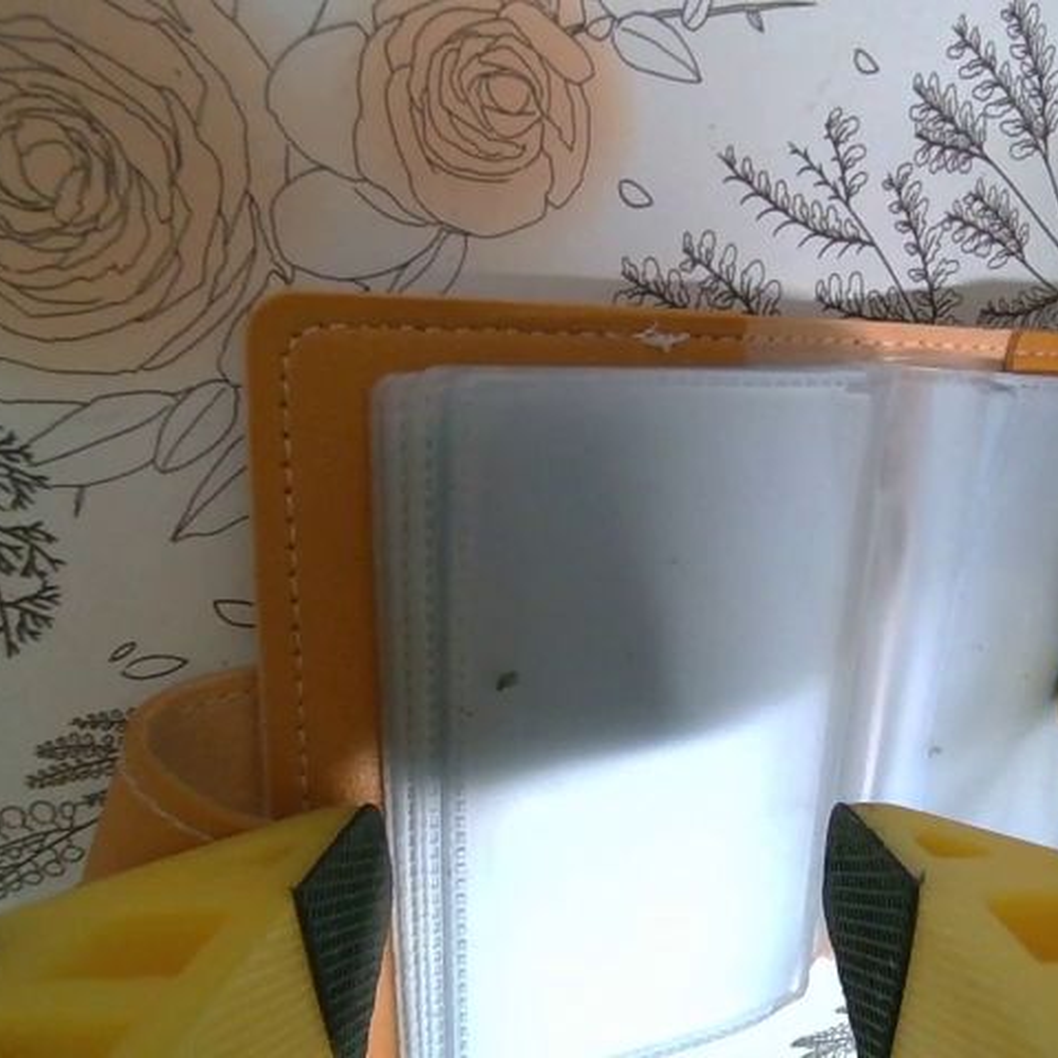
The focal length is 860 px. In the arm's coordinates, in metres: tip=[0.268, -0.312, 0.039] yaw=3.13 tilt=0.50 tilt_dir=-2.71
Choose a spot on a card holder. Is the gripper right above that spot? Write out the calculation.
Card holder: pixel (660, 583)
Where the gripper would land: (561, 791)
Gap right in the picture: about 0.013 m
Gap up in the picture: about 0.025 m
Picture right, in the arm's axes = (cos(yaw), sin(yaw)) = (cos(3.13), sin(3.13)) = (-1.000, 0.012)
Picture up, in the arm's axes = (-sin(yaw), cos(yaw)) = (-0.012, -1.000)
Move = gap right * picture right + gap up * picture up = 0.013 * (-1.000, 0.012) + 0.025 * (-0.012, -1.000) = (-0.013, -0.025) m
New position = tip + move = (0.268, -0.312) + (-0.013, -0.025) = (0.255, -0.337) m
Distance to move = sqrt((-0.013)^2 + (-0.025)^2) = 0.028 m
Lined up (within 0.02 m)? 0.028 >= 0.02, so no
